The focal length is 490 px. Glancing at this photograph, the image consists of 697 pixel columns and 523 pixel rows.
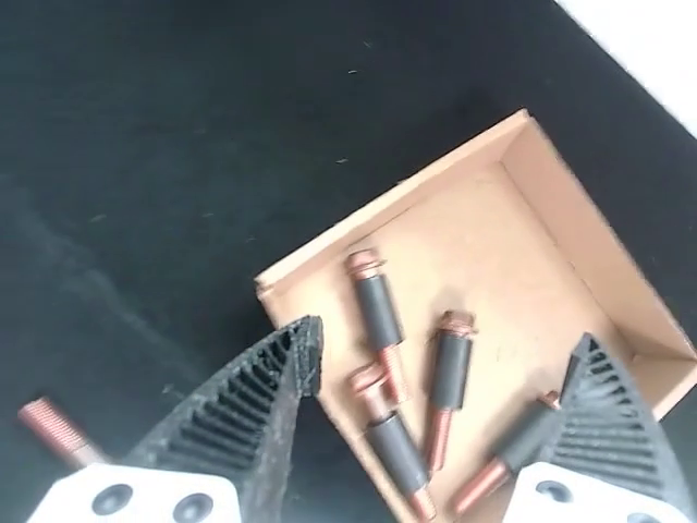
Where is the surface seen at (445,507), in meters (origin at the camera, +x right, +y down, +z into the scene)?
(0.047, 0.117, 0.230)

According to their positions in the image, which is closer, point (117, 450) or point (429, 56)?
point (117, 450)

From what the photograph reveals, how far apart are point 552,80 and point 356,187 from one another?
0.131 meters

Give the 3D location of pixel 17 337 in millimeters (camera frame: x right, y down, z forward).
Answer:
(-154, 39, 234)

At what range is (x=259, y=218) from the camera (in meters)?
0.252

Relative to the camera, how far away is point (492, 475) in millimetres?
233

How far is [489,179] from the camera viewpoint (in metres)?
0.263

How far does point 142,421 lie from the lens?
0.233 metres

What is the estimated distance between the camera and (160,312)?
242 millimetres

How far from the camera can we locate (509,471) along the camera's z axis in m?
0.234

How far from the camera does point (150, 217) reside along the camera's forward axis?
0.246 metres

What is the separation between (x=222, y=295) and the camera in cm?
24.5

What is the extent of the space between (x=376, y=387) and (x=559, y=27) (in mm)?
229

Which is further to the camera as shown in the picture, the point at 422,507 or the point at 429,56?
the point at 429,56

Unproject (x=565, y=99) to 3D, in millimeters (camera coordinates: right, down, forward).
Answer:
(126, -88, 281)

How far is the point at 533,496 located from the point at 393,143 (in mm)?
214

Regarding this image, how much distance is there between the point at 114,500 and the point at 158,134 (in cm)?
21.1

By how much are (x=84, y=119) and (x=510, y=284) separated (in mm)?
233

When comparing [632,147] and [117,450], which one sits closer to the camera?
[117,450]

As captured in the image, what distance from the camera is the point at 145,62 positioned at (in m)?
0.256

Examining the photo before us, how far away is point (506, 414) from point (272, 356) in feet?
0.558
